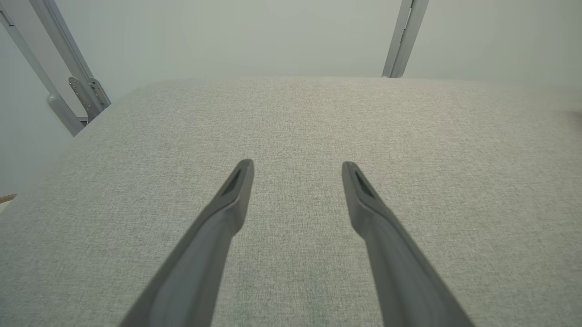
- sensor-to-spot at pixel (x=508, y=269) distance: 6 inches
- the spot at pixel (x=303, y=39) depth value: 25 inches
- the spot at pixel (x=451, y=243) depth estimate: 7 inches
